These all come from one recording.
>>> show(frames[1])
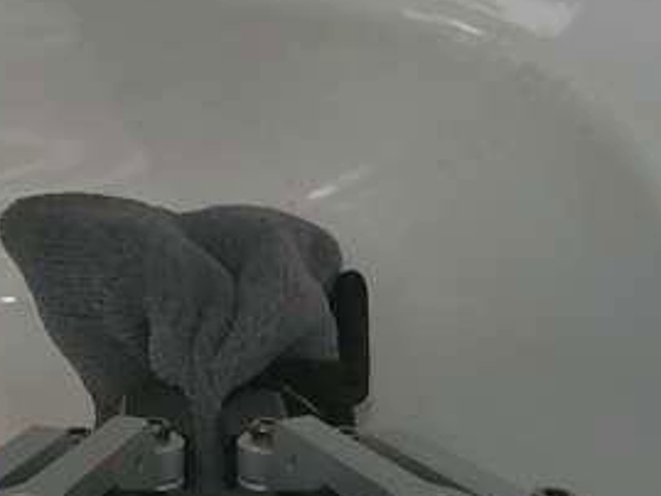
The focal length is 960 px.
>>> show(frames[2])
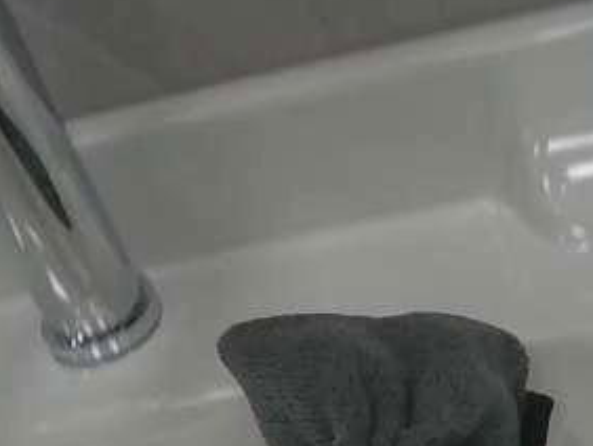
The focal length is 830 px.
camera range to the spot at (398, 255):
13.3 inches
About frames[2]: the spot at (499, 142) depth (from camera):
13.3 inches
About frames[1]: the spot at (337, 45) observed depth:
10.9 inches
